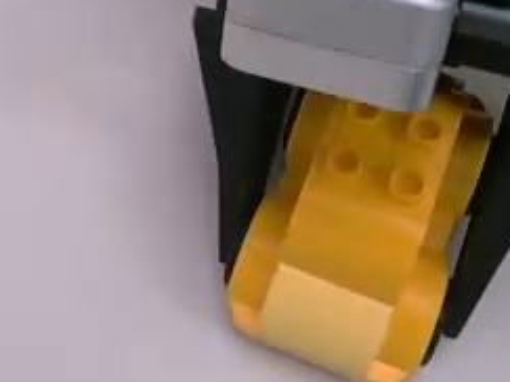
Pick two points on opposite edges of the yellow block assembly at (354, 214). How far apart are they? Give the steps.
Real size ~ 4.9 cm
Endpoints: (274, 182), (447, 251)
Apparent size = sqrt((447 - 274)**2 + (251 - 182)**2) = 186 px
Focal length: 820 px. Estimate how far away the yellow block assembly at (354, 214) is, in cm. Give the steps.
Depth = focal length * real size / apparent size = 820 * 4.9 / 186 = 21.6 cm
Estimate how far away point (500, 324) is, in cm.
24.1
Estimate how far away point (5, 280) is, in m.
0.257
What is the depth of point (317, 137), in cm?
21.6
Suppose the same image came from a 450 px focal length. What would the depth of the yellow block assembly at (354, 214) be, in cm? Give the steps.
Depth = focal length * real size / apparent size = 450 * 4.9 / 186 = 11.9 cm
